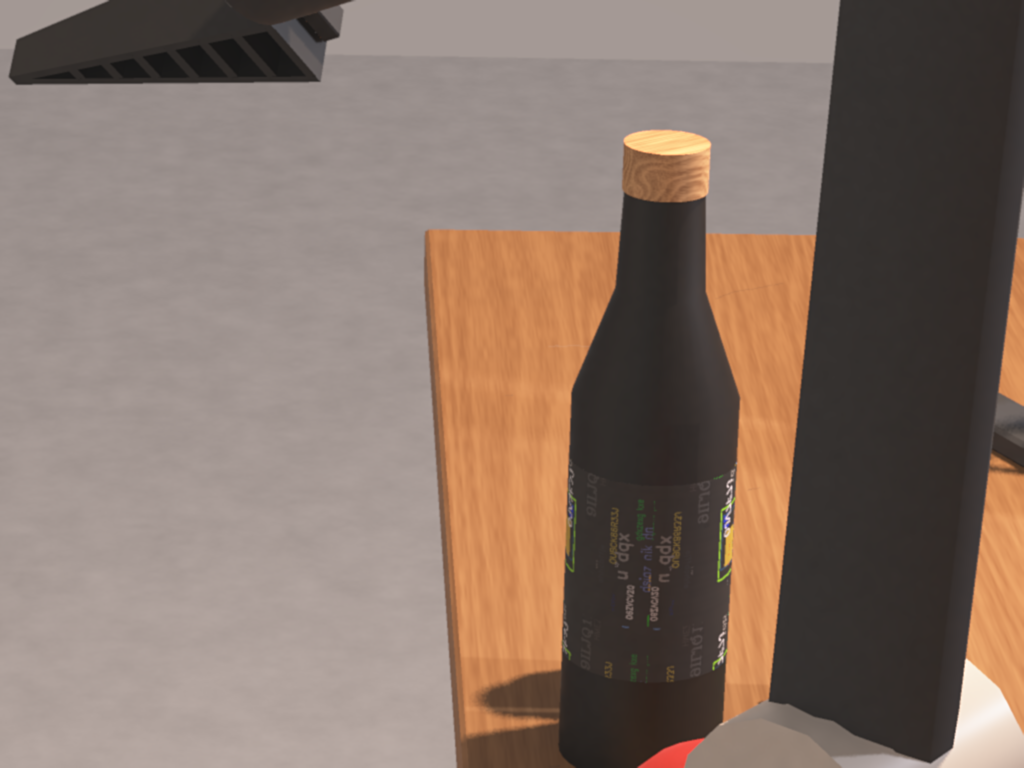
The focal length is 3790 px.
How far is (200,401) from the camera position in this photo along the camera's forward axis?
14.343 feet

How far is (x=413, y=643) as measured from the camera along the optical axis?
3.742 metres

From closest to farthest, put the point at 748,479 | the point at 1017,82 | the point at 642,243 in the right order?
the point at 1017,82 → the point at 642,243 → the point at 748,479

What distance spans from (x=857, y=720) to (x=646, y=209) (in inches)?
16.42

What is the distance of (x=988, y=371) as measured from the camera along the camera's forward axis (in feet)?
2.927

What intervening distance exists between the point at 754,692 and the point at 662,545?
0.428ft

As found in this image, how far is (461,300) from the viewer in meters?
1.866

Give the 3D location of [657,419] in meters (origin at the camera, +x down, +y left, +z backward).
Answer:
(0.012, -0.050, -1.315)

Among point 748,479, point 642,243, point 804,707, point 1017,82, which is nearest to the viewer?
point 1017,82

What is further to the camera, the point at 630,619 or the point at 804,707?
the point at 630,619

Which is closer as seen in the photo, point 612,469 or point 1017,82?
point 1017,82

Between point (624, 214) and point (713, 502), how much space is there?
0.107 metres

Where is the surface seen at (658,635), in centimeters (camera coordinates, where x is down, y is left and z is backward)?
(8.9, -5.2, -134.2)

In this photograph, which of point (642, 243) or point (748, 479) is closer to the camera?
point (642, 243)

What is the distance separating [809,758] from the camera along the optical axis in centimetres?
91.2

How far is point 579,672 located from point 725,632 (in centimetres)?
5.5

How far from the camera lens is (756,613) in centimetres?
151.0

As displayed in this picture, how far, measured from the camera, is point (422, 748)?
138.47 inches

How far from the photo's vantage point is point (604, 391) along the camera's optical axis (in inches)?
52.04

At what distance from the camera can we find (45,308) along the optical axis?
466.6cm

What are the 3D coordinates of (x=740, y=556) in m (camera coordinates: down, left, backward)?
(0.071, -0.094, -1.566)

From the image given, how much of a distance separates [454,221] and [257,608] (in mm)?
1326

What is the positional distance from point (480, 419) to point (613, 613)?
37.6 cm
